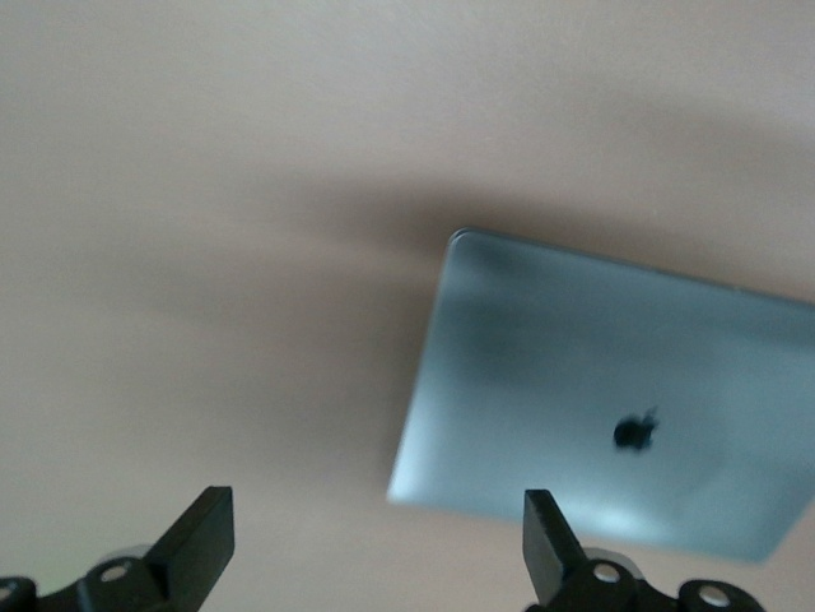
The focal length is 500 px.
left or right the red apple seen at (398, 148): Red apple not visible.
